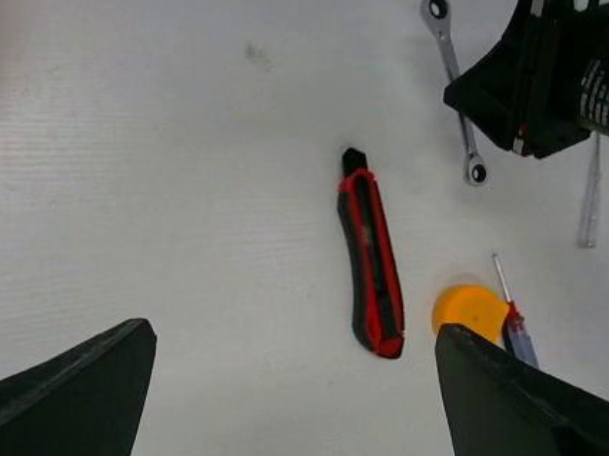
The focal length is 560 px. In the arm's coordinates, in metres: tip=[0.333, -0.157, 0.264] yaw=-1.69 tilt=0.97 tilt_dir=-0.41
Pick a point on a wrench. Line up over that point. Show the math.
Wrench: pixel (433, 6)
Spot straight below the gripper: (167, 301)
Error right in the picture ≈ 0.201 m
Error up in the picture ≈ 0.235 m
Picture right, in the arm's axes = (cos(yaw), sin(yaw)) = (cos(-1.69), sin(-1.69)) = (-0.119, -0.993)
Picture up, in the arm's axes = (-sin(yaw), cos(yaw)) = (0.993, -0.119)
Move = error right × picture right + error up × picture up = 0.201 × (-0.119, -0.993) + 0.235 × (0.993, -0.119) = (0.209, -0.228) m
Goal = tip + move = (0.333, -0.157) + (0.209, -0.228) = (0.542, -0.385) m
Length of the move = √(0.209² + (-0.228)²) = 0.309 m
Lined up to begin with (within 0.02 m)? 0.309 ≥ 0.02, so no
